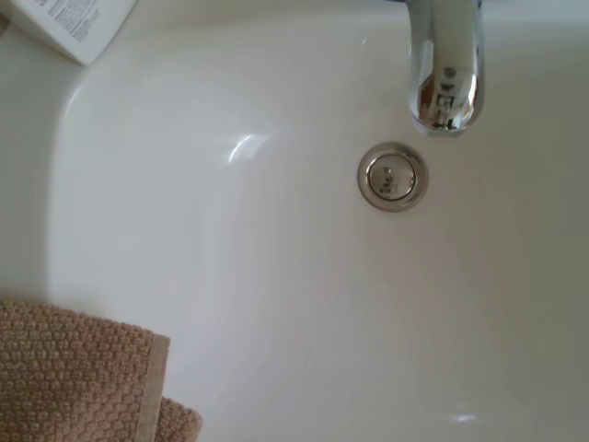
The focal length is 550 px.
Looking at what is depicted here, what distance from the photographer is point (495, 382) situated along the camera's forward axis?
37.9 cm

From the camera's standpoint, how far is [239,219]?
0.401 metres

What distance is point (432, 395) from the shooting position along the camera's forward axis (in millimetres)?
380

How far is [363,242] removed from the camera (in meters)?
0.399

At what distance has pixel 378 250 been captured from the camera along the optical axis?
0.398m

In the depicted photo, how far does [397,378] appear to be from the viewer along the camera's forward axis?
1.253 feet

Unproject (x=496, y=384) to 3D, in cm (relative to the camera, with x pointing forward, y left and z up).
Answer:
(37.9, -13.2, -10.9)

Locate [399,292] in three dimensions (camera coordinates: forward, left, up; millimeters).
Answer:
(392, -69, -48)

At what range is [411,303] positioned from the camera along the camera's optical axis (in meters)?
0.390

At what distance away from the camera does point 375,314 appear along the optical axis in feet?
1.280

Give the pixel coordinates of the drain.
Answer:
[393, 177]
